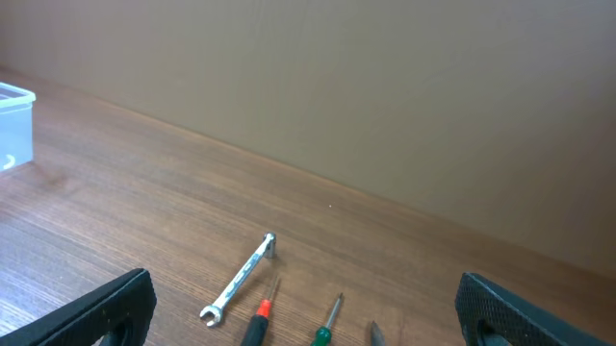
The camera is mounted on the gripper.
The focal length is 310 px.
Would it be a mistake to describe the green-handled screwdriver at pixel 323,332 as being to the left of the wrench at pixel 213,310 in this photo?
Options: yes | no
Answer:
yes
Which of right or left would make the claim 'the wrench at pixel 213,310 isn't on the gripper's ___' a lie, judging by the camera view?
Options: left | right
Answer:
left
